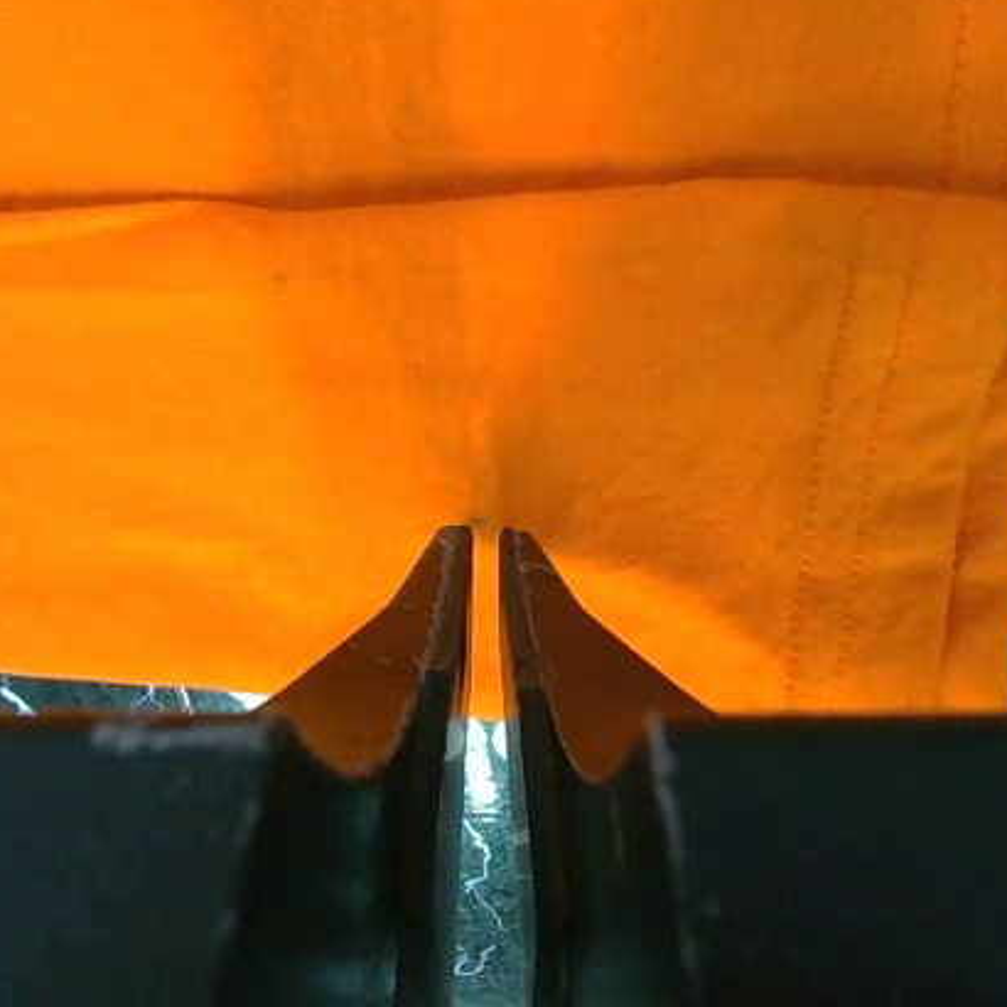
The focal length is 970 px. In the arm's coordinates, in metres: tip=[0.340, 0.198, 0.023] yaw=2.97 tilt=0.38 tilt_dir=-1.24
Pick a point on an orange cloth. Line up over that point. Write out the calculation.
Orange cloth: pixel (214, 214)
Where the gripper would land: (495, 512)
Gap right in the image ≈ -0.045 m
Gap up in the image ≈ 0.046 m
Image right, in the arm's axes = (cos(yaw), sin(yaw)) = (cos(2.97), sin(2.97)) = (-0.985, 0.171)
Image up, in the arm's axes = (-sin(yaw), cos(yaw)) = (-0.171, -0.985)
Move = gap right × image right + gap up × image up = -0.045 × (-0.985, 0.171) + 0.046 × (-0.171, -0.985) = (0.036, -0.053) m
New position = tip + move = (0.340, 0.198) + (0.036, -0.053) = (0.376, 0.145) m
Distance to move = √(0.036² + (-0.053)²) = 0.064 m
Already lined up (within 0.02 m)? 0.064 ≥ 0.02, so no
